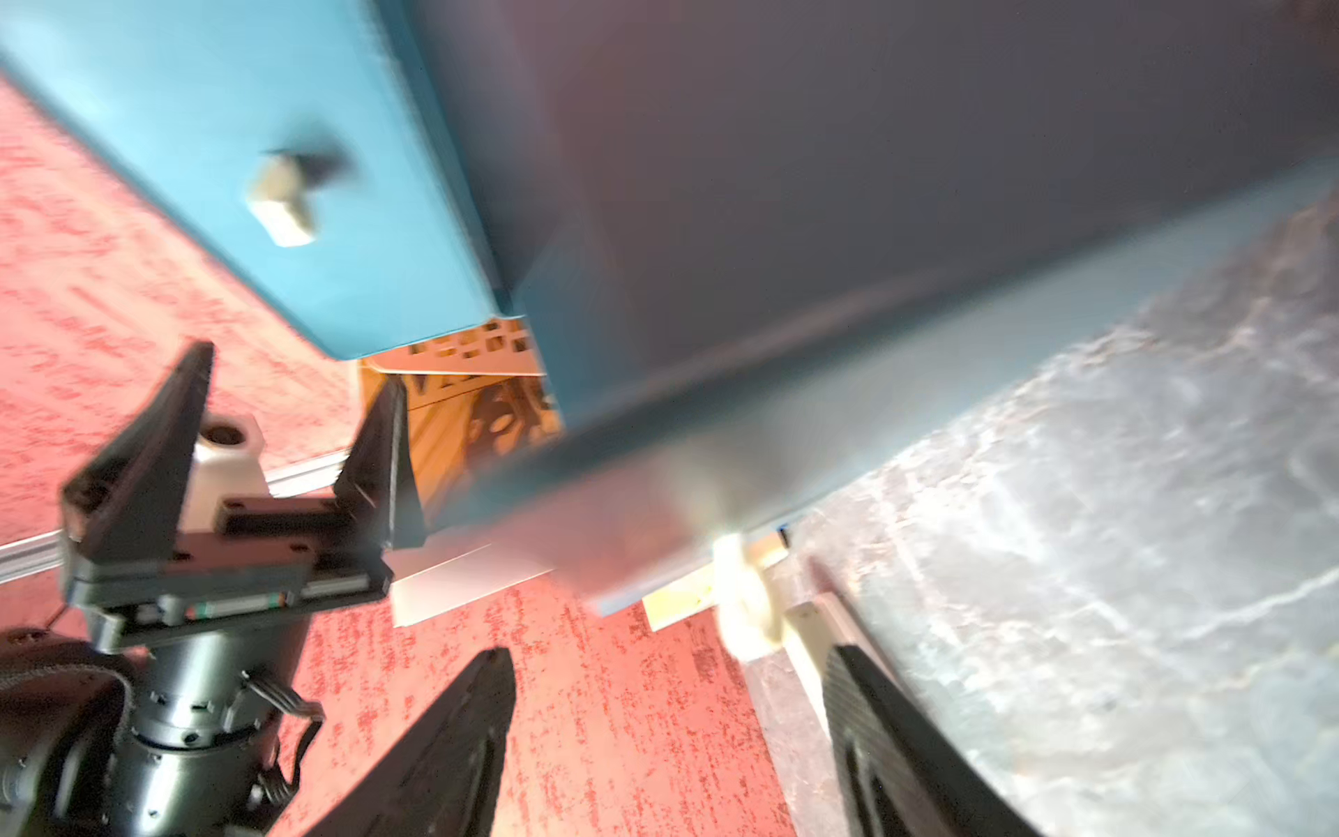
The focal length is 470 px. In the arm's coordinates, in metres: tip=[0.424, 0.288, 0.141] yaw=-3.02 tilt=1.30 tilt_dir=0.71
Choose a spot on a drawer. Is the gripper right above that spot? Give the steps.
Drawer: at (192, 88)
Where the gripper would land: (1158, 484)
Error right in the image ~ -0.144 m
Error up in the image ~ 0.048 m
Image right, in the arm's axes = (cos(yaw), sin(yaw)) = (cos(-3.02), sin(-3.02)) = (-0.993, -0.121)
Image up, in the arm's axes = (-sin(yaw), cos(yaw)) = (0.121, -0.993)
Move = error right * image right + error up * image up = -0.144 * (-0.993, -0.121) + 0.048 * (0.121, -0.993) = (0.149, -0.030) m
New position = tip + move = (0.424, 0.288) + (0.149, -0.030) = (0.573, 0.258) m
Distance to move = sqrt(0.149**2 + (-0.030)**2) = 0.152 m
Lined up (within 0.02 m)? 0.152 >= 0.02, so no
